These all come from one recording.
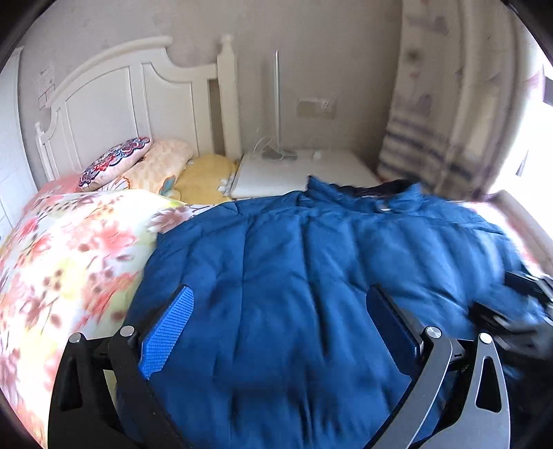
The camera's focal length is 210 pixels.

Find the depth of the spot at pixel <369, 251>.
17 centimeters.
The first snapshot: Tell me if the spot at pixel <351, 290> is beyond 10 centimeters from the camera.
Yes.
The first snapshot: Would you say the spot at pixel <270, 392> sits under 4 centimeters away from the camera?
No.
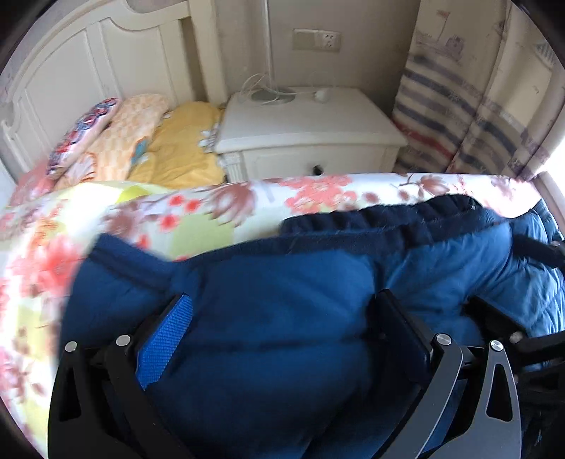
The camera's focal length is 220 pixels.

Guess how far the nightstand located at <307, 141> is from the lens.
51 centimeters.
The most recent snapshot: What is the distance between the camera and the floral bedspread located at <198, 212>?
18 centimeters.
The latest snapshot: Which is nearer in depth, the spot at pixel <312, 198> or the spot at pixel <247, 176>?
The spot at pixel <312, 198>.
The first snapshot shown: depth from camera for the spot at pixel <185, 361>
10 centimeters.
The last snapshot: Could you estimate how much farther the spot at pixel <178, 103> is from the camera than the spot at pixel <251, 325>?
58 centimeters.
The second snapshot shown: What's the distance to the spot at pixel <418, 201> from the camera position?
18 centimeters.
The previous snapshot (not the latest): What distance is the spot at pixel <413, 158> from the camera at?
63 centimeters.
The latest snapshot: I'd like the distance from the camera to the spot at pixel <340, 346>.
9 centimeters.
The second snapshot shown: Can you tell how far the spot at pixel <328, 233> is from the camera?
12 centimeters.
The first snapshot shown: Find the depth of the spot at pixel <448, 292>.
13 centimeters.
